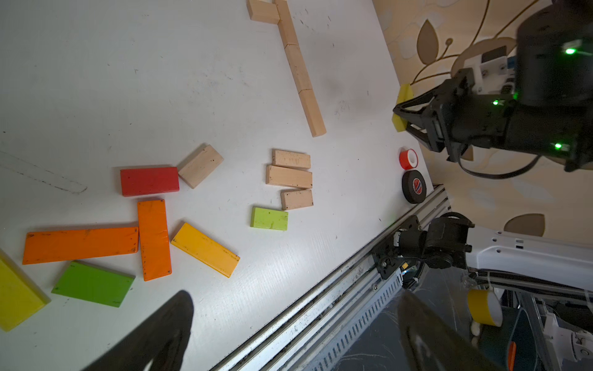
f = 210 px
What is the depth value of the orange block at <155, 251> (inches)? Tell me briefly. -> The orange block at <155, 251> appears at a camera distance of 9.8 inches.
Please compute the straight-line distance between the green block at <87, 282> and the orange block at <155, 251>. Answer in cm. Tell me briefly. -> The green block at <87, 282> and the orange block at <155, 251> are 6.3 centimeters apart.
